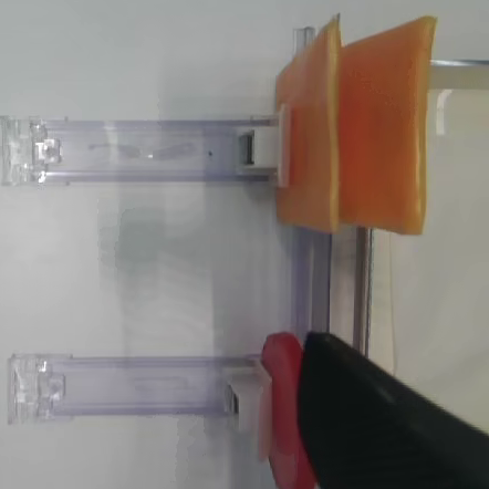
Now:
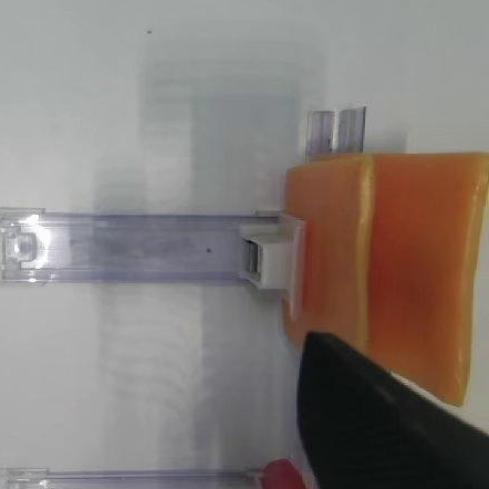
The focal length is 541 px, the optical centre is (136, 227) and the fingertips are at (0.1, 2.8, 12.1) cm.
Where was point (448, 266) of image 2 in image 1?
[404, 114]
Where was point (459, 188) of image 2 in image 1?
[410, 49]
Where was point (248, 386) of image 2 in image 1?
[247, 277]
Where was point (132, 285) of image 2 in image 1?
[144, 185]
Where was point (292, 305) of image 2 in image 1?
[281, 181]
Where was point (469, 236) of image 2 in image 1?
[419, 85]
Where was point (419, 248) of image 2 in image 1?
[381, 106]
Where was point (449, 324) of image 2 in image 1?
[407, 162]
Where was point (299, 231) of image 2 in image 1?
[283, 113]
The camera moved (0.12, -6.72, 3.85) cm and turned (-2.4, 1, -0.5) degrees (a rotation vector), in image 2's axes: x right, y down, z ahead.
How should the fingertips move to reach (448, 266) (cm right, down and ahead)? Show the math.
In image 1: (404, 114)
Lens distortion: small
With the camera's turn undone = (404, 114) rotated by (2.4, -1, 0.5) degrees = (396, 94)
Shift in y = 94 - 266 = -172 px
Pixels from centre = 94 - 227 = -133 px
Depth = (focal length × move down - pixels from centre × move ahead) / shift = (541 × (-6.72) - (-133) × 3.85) / (-172) = (-3635.52 - (-512.05)) / (-172) = -3123.47 / (-172) = 18.2 cm
Right of the camera = (x - centre x) × depth / focal length = (448 - 136) × 18.2 / 541 = 10.5 cm
Down from the camera = (y - centre y) × depth / focal length = (266 - 227) × 18.2 / 541 = 1.3 cm
Offset = (right, down, depth) - fingertips = (10.5, 1.3, 18.2) - (0.1, 2.8, 12.1) = (10.4, -1.5, 6.1) cm
Between the fingers? no
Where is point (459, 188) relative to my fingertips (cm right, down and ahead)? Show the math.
In image 1: (410, 49)
Lens distortion: small
With the camera's turn undone = (410, 49) rotated by (2.4, -1, 0.5) degrees = (404, 28)
Shift in y = 28 - 188 = -160 px
Pixels from centre = 28 - 227 = -199 px
Depth = (focal length × move down - pixels from centre × move ahead) / shift = (541 × (-6.72) - (-199) × 3.85) / (-160) = (-3635.52 - (-766.15)) / (-160) = -2869.37 / (-160) = 17.9 cm
Right of the camera = (x - centre x) × depth / focal length = (459 - 136) × 17.9 / 541 = 10.7 cm
Down from the camera = (y - centre y) × depth / focal length = (188 - 227) × 17.9 / 541 = -1.3 cm
Offset = (right, down, depth) - fingertips = (10.7, -1.3, 17.9) - (0.1, 2.8, 12.1) = (10.6, -4.1, 5.8) cm
Between the fingers? no
